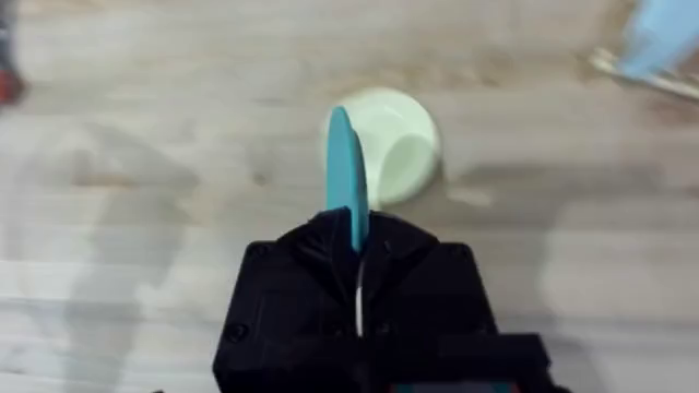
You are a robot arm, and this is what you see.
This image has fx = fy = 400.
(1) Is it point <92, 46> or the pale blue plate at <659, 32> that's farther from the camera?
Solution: point <92, 46>
